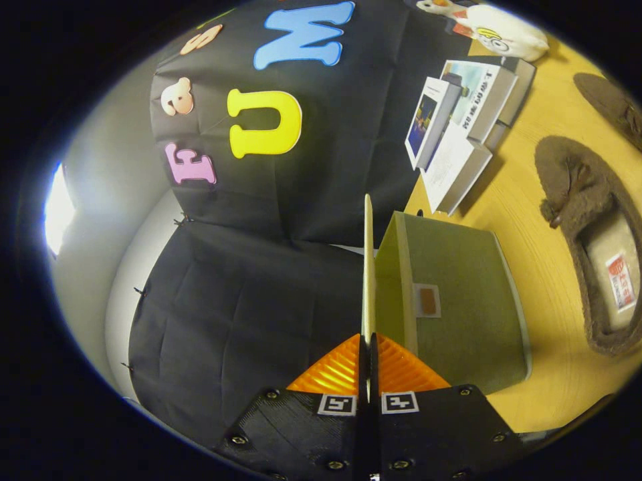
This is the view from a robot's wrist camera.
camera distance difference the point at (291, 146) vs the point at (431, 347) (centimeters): 60
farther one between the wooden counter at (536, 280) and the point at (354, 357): wooden counter at (536, 280)
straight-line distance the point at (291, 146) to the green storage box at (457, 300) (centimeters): 78
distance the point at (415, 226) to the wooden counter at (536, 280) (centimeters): 17
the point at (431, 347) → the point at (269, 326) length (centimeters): 86
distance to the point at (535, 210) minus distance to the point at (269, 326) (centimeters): -72
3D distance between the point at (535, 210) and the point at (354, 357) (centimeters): 27
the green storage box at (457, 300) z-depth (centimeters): 18
